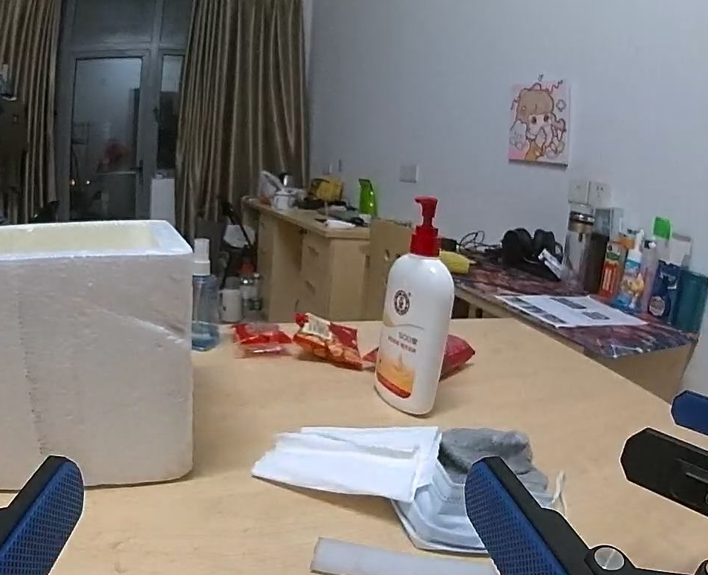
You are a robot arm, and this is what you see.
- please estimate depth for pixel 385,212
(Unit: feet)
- About 8.4 feet from the camera.
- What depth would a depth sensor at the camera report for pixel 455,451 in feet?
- About 1.1 feet from the camera.
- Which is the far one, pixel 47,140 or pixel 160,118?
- Pixel 160,118 is deeper.
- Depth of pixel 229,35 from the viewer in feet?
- It's about 10.8 feet away.
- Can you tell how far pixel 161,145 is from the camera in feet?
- About 11.3 feet from the camera.
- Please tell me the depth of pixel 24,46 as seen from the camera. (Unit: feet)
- Roughly 8.4 feet from the viewpoint.
